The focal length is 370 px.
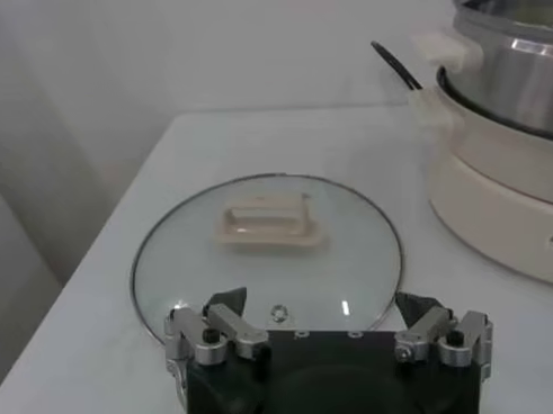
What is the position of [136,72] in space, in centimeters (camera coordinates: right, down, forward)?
(-24.1, -23.3, 65.8)

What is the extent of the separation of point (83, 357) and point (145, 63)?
1.625 ft

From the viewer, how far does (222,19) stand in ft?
1.958

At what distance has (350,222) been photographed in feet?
1.384

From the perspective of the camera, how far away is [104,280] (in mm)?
397

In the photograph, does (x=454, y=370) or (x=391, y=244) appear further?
(x=391, y=244)

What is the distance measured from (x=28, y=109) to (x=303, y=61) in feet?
1.683

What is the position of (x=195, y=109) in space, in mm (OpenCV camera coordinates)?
(-148, -179, 694)

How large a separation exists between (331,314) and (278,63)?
18.04 inches

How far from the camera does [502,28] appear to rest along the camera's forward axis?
0.259m

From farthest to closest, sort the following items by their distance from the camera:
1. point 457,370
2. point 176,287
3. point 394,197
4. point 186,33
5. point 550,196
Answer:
point 186,33 > point 394,197 > point 176,287 > point 550,196 > point 457,370

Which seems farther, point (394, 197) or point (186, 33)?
point (186, 33)

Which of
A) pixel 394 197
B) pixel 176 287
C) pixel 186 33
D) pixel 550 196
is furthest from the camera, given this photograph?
pixel 186 33

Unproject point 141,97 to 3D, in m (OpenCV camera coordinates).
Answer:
(-0.242, -0.198, 0.685)

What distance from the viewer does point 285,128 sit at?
2.044 ft

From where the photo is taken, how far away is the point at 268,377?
5.40 inches

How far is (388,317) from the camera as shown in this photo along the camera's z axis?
32.3cm

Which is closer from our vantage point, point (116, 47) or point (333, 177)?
point (333, 177)

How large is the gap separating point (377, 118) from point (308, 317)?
1.356ft

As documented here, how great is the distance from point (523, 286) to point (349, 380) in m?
0.292

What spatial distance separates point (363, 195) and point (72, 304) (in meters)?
0.342

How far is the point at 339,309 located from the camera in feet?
1.092

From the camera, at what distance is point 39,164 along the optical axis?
2.566ft
